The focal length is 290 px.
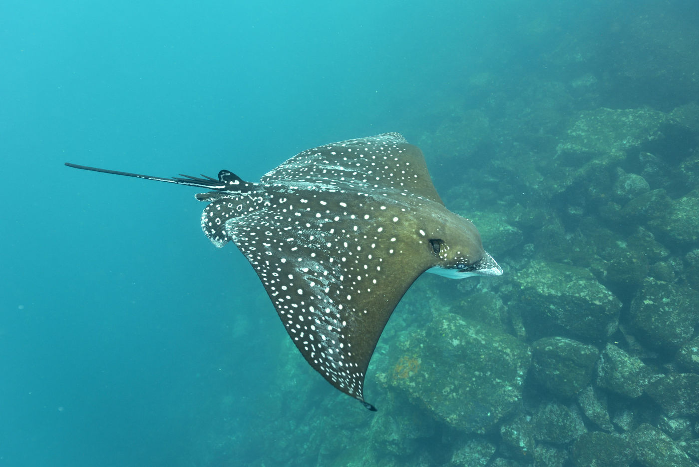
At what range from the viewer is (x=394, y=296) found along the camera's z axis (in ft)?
9.93

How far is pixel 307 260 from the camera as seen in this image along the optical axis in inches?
135

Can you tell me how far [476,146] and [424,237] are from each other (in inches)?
645

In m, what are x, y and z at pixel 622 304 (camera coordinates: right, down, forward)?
(7.74, 2.03, 8.24)

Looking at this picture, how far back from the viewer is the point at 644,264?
824 centimetres

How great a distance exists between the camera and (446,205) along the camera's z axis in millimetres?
16406

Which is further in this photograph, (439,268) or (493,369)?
(493,369)

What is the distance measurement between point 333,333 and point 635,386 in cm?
875

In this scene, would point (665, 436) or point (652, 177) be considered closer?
point (665, 436)

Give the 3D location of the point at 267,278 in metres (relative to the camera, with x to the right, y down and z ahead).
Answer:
(-0.93, 0.52, 3.30)

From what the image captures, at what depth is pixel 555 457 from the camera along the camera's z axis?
752cm

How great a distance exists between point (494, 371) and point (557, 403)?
1.84 meters

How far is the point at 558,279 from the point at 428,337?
4.36m

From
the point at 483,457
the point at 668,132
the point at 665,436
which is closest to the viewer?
the point at 665,436

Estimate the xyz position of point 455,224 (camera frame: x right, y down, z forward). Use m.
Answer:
(1.49, -0.13, 4.08)

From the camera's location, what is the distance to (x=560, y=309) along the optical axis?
27.9 ft

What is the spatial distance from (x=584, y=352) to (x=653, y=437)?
6.33 feet

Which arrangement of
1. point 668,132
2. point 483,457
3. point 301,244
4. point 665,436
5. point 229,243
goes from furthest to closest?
point 229,243, point 668,132, point 483,457, point 665,436, point 301,244

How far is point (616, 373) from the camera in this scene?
7293mm

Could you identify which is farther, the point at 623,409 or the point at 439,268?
the point at 623,409

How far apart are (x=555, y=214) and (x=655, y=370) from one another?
644 centimetres

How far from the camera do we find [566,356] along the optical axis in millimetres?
7699

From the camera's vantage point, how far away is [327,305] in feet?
9.86
